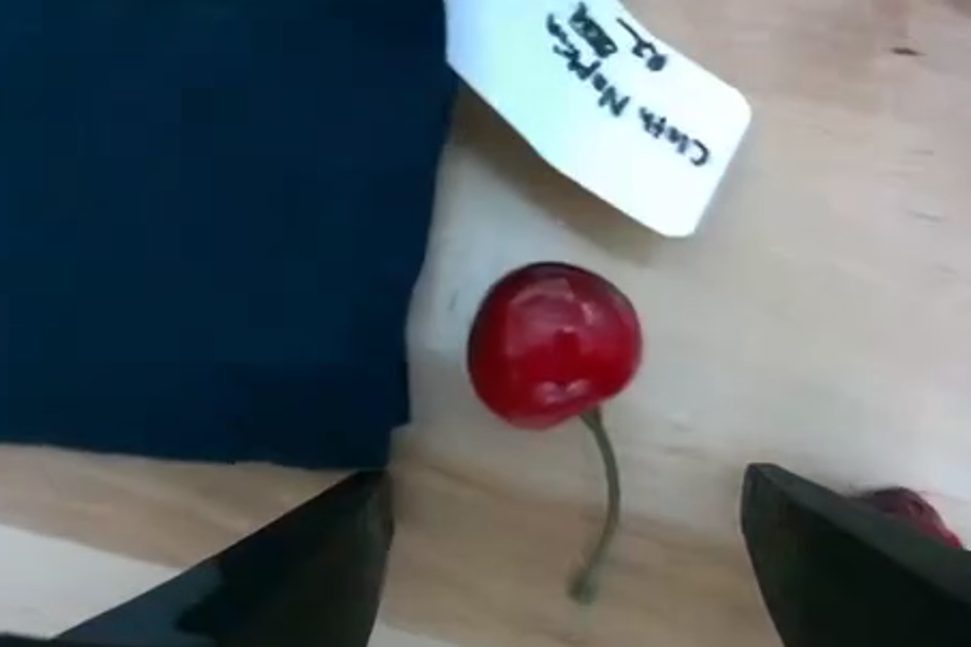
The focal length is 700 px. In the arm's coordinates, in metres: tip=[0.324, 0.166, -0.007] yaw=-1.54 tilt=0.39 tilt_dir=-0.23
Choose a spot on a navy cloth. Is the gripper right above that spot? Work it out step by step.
Navy cloth: at (103, 200)
Spot straight below the gripper: (558, 497)
Error right in the image ~ -0.064 m
Error up in the image ~ 0.042 m
Image right, in the arm's axes = (cos(yaw), sin(yaw)) = (cos(-1.54), sin(-1.54)) = (0.031, -1.000)
Image up, in the arm's axes = (-sin(yaw), cos(yaw)) = (1.000, 0.031)
Move = error right * image right + error up * image up = -0.064 * (0.031, -1.000) + 0.042 * (1.000, 0.031) = (0.040, 0.065) m
Target = tip + move = (0.324, 0.166) + (0.040, 0.065) = (0.364, 0.231) m
Distance to move = sqrt(0.040**2 + 0.065**2) = 0.076 m
Lined up (within 0.02 m)? 0.076 >= 0.02, so no
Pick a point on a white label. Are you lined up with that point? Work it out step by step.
White label: at (601, 97)
Spot straight below the gripper: (558, 497)
Error right in the image ~ 0.005 m
Error up in the image ~ 0.060 m
Image right, in the arm's axes = (cos(yaw), sin(yaw)) = (cos(-1.54), sin(-1.54)) = (0.031, -1.000)
Image up, in the arm's axes = (-sin(yaw), cos(yaw)) = (1.000, 0.031)
Move = error right * image right + error up * image up = 0.005 * (0.031, -1.000) + 0.060 * (1.000, 0.031) = (0.060, -0.003) m
Target = tip + move = (0.324, 0.166) + (0.060, -0.003) = (0.384, 0.163) m
Distance to move = sqrt(0.060**2 + (-0.003)**2) = 0.060 m
Lined up (within 0.02 m)? 0.060 >= 0.02, so no
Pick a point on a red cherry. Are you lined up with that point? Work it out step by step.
Red cherry: at (551, 343)
Spot straight below the gripper: (558, 497)
Error right in the image ~ -0.004 m
Error up in the image ~ 0.023 m
Image right, in the arm's axes = (cos(yaw), sin(yaw)) = (cos(-1.54), sin(-1.54)) = (0.031, -1.000)
Image up, in the arm's axes = (-sin(yaw), cos(yaw)) = (1.000, 0.031)
Move = error right * image right + error up * image up = -0.004 * (0.031, -1.000) + 0.023 * (1.000, 0.031) = (0.023, 0.005) m
Target = tip + move = (0.324, 0.166) + (0.023, 0.005) = (0.347, 0.171) m
Distance to move = sqrt(0.023**2 + 0.005**2) = 0.024 m
Lined up (within 0.02 m)? 0.024 >= 0.02, so no
